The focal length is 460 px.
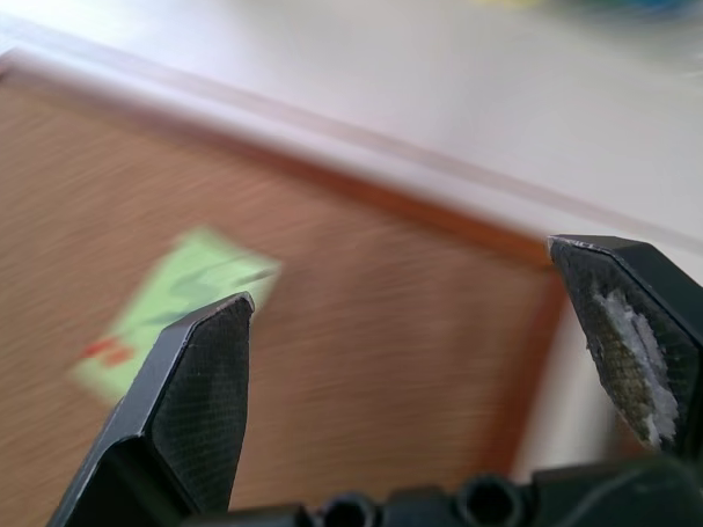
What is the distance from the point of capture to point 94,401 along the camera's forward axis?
170 mm

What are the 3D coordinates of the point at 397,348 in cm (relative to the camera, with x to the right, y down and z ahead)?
(1.8, 3.3, 17.9)

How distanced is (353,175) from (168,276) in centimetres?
9.8

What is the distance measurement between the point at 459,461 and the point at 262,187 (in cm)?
14.9

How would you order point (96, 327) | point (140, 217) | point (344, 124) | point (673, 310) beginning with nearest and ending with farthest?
point (673, 310) → point (96, 327) → point (140, 217) → point (344, 124)

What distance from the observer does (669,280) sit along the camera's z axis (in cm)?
6.8

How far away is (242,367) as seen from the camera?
9.6 centimetres

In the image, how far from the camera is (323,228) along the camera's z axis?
0.21 metres

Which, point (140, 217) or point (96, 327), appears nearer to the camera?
point (96, 327)

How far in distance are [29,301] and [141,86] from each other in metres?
0.15

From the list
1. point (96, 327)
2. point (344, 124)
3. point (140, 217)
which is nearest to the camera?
point (96, 327)

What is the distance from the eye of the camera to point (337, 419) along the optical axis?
0.17 meters

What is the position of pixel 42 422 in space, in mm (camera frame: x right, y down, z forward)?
(-115, 59, 168)

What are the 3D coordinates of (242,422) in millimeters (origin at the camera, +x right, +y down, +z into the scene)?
(-22, 31, 90)

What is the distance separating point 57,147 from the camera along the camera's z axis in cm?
24.1

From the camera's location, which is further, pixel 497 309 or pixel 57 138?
pixel 57 138

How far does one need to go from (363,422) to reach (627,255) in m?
0.11

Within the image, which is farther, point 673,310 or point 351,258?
point 351,258

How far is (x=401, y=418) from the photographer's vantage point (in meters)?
0.17

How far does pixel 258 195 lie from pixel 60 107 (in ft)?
0.45

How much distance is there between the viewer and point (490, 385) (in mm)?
169

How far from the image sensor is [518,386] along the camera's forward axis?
0.17 meters

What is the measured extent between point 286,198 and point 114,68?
6.49 inches
